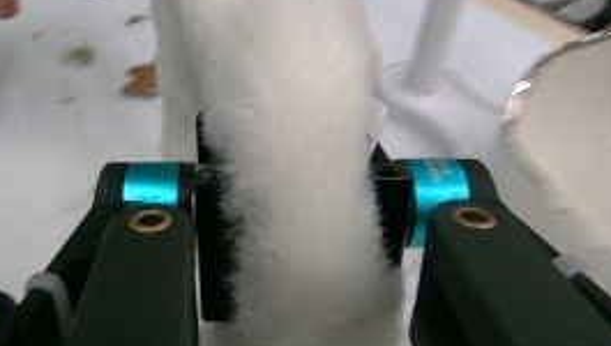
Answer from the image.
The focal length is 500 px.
How far away from the viewer does the surface at (333, 65) sit? around 3.7 in
Give the depth of the surface at (270, 79) relative to the camera. around 3.6 in
How far is the surface at (476, 109) from where the picture was taken? around 12.6 in
What's the additional depth of the surface at (65, 17) compared with the surface at (430, 317)? around 12.4 in
Measure the surface at (333, 65) to the surface at (476, 109), straight line. around 9.7 in
is the surface at (58, 130) closer than 8.7 in to the camera no
